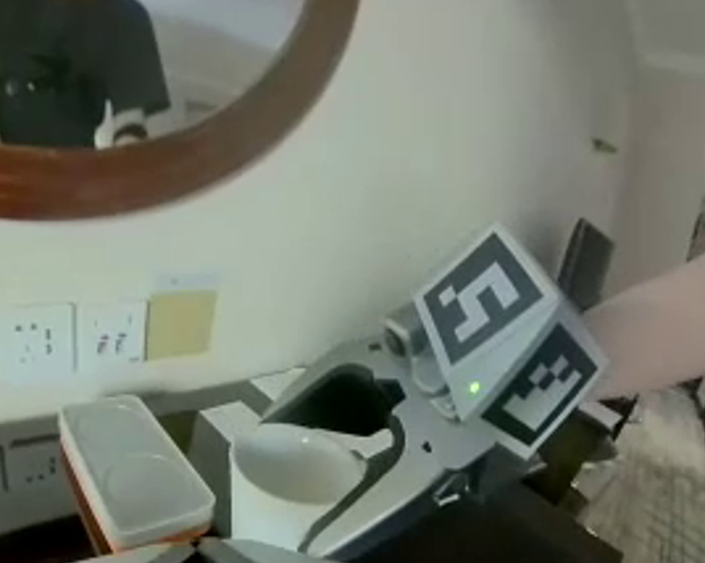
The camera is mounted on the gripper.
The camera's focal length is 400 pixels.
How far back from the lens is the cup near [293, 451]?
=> 24.6 cm
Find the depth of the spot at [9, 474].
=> 25.0 cm
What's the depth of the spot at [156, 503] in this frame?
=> 26.4 cm
